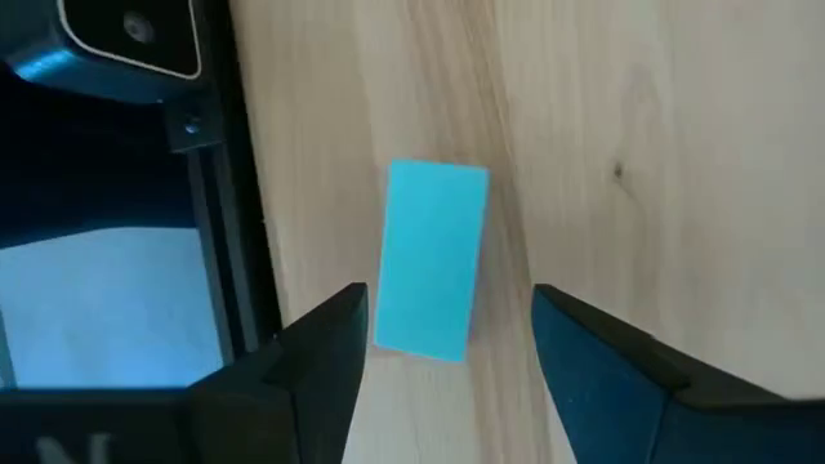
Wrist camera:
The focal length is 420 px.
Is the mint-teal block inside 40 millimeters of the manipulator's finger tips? Yes.
